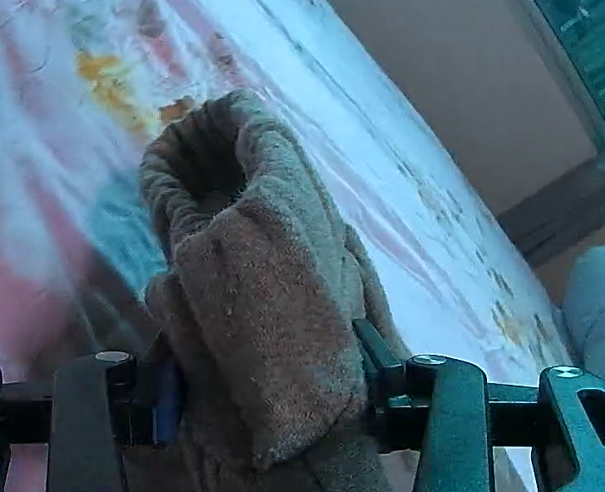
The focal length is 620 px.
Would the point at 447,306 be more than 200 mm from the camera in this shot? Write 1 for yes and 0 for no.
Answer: 1
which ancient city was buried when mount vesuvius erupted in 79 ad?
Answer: pompeii
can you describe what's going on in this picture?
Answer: a dark gripper is around a bunched-up piece of brown, fuzzy cloth with a rolled opening at the top. behind it is a wrinkled light sheet with pink, yellow and teal floral patterns, and there's a plain brownish surface off to the upper right.
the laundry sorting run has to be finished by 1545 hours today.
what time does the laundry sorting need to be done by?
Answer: it needs to be done by 1545 hours.
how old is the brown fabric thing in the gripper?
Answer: i can't tell its age from a photo.
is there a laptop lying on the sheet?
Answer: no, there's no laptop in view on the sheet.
